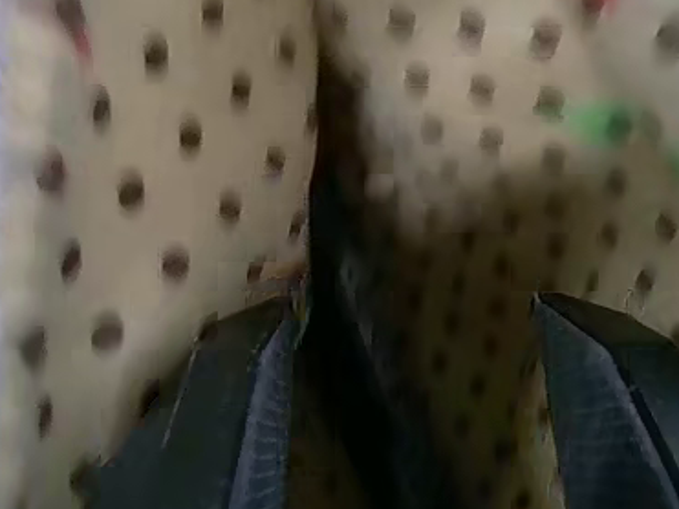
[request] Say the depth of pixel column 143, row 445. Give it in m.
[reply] 0.068 meters
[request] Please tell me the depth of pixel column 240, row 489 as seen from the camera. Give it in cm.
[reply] 6.4 centimeters
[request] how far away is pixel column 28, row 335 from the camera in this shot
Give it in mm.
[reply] 64 millimeters
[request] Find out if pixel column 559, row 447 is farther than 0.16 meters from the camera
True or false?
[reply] False
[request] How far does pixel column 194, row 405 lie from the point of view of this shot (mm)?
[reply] 72 millimeters
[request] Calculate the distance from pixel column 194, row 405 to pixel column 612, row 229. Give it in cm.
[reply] 6.1 centimeters
